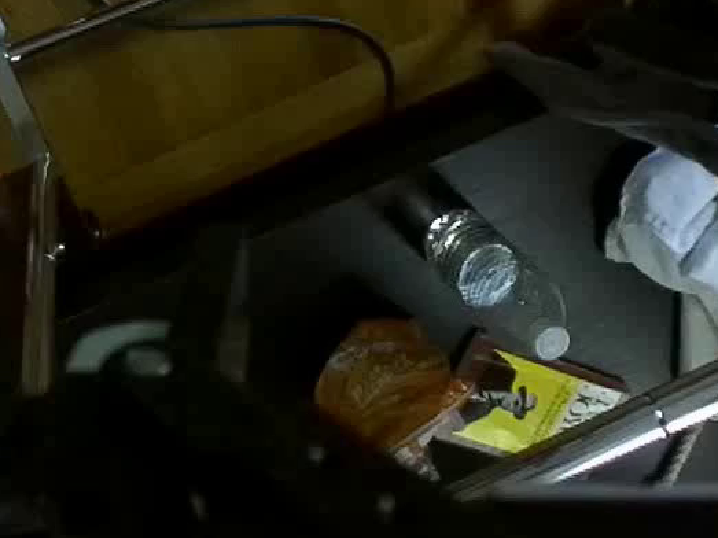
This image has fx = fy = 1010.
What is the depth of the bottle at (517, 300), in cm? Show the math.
True span ~ 15.5 cm
Endpoints: (435, 218), (566, 349)
Apparent span = sqrt((566 - 435)**2 + (349 - 218)**2) = 185 px
Depth = focal length * true span / apparent span = 1010 * 15.5 / 185 = 84.6 cm
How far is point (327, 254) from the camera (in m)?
0.873
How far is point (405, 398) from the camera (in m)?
0.811
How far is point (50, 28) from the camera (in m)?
1.188
